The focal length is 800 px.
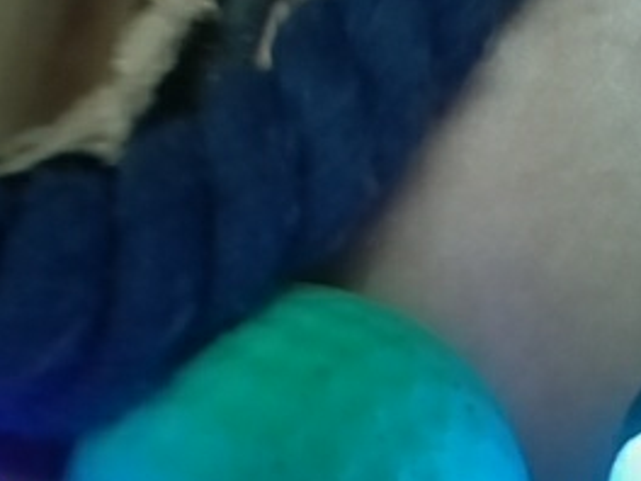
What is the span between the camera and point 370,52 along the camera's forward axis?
67mm

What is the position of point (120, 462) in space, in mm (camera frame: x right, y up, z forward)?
(-15, -17, 61)

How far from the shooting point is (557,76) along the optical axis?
8.3cm

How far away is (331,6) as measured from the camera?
69mm

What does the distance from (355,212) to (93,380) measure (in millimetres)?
25

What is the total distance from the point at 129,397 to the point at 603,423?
5.1 cm

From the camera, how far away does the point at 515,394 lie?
8.7 cm

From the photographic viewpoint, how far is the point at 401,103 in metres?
0.067

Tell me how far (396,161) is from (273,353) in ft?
0.064

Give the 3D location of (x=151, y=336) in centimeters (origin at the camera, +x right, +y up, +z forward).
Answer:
(-1.2, -0.7, 5.7)

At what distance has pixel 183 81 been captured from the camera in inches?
2.89

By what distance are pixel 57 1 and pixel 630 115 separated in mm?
65

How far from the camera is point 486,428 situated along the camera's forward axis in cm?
6.8

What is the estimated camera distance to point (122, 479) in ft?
0.201

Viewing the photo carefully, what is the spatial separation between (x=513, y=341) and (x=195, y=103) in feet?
0.136

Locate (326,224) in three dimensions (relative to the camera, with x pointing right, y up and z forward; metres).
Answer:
(0.001, 0.001, 0.066)

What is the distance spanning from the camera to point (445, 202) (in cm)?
8.6
